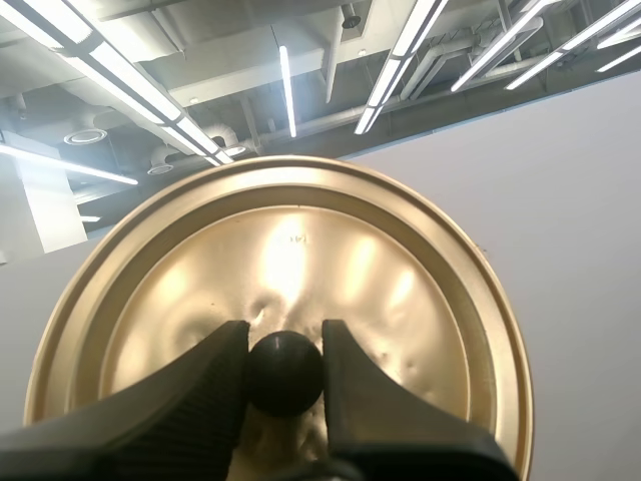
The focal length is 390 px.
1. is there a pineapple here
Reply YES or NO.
NO
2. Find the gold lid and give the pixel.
x=301, y=252
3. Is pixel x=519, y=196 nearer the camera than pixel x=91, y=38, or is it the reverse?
Pretty sure it's pixel x=519, y=196.
